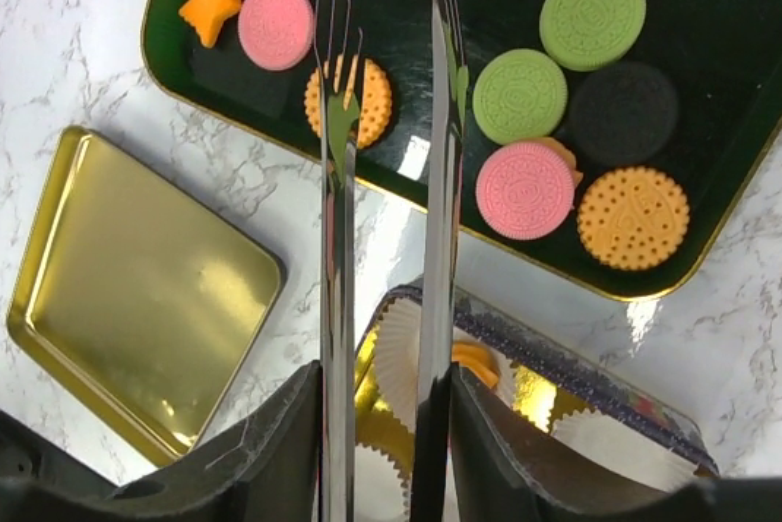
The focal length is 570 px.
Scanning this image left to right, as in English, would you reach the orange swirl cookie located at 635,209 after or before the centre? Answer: after
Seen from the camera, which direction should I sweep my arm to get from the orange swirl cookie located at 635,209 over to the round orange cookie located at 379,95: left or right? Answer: left
